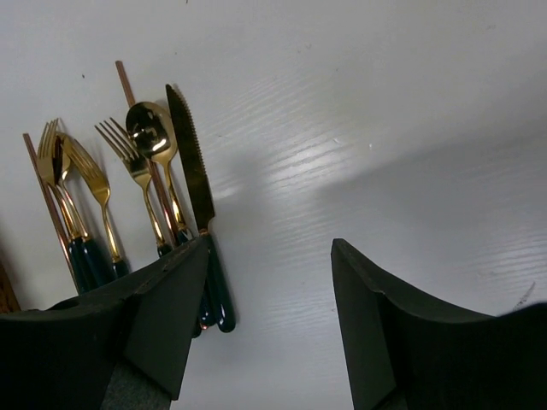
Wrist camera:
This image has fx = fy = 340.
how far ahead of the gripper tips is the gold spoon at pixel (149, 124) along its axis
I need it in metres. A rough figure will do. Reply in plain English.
To be level with the gold spoon at pixel (149, 124), the gripper must still advance 0.12 m.
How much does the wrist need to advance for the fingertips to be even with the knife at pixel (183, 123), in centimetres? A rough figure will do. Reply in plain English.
Ignoring sideways offset, the knife at pixel (183, 123) is ahead of the fingertips along the gripper's pointing direction by 12 cm.
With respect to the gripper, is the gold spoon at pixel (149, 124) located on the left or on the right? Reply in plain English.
To grasp the gold spoon at pixel (149, 124), the jaws have to slide left.
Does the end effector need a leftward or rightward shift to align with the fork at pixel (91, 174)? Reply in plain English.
Horizontally, the fork at pixel (91, 174) is offset from the gripper to the left.
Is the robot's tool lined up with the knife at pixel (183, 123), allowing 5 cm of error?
no
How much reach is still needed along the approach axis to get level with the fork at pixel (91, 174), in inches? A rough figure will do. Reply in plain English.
In the gripper's forward direction, the gap from the tips to the fork at pixel (91, 174) measures 5 in.
